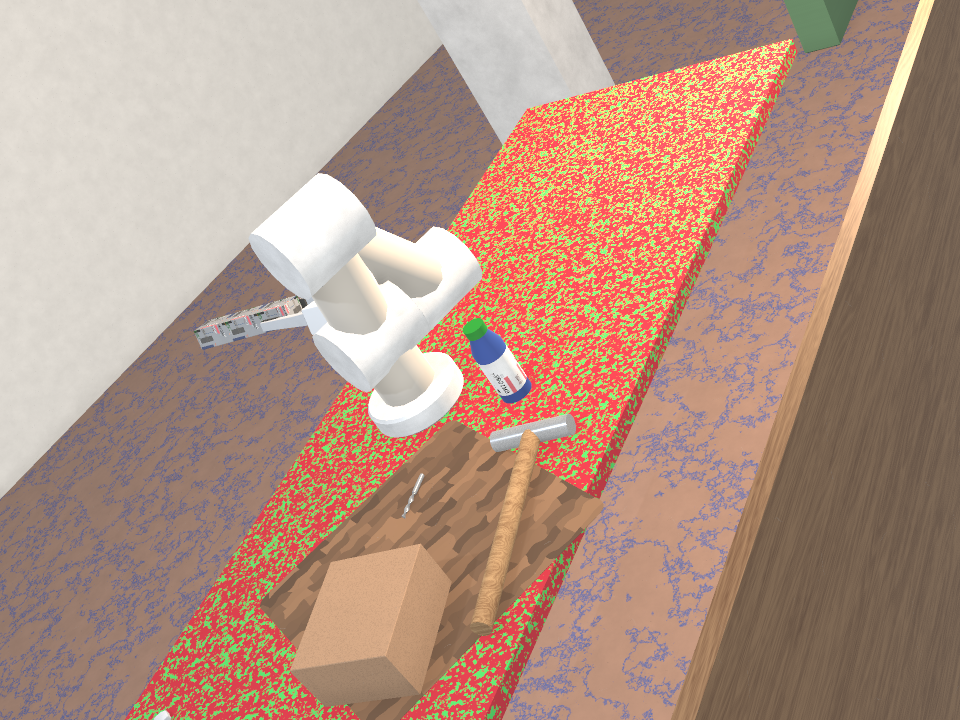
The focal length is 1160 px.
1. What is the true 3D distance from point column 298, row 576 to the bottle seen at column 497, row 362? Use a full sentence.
A straight line from point column 298, row 576 to the bottle seen at column 497, row 362 would be 1.3 feet long.
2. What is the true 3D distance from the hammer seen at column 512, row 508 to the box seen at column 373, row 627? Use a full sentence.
A straight line from the hammer seen at column 512, row 508 to the box seen at column 373, row 627 would be 0.7 feet long.
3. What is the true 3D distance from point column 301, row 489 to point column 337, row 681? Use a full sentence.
A straight line from point column 301, row 489 to point column 337, row 681 would be 1.5 feet long.
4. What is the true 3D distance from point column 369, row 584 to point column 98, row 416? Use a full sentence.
A straight line from point column 369, row 584 to point column 98, row 416 would be 10.8 feet long.
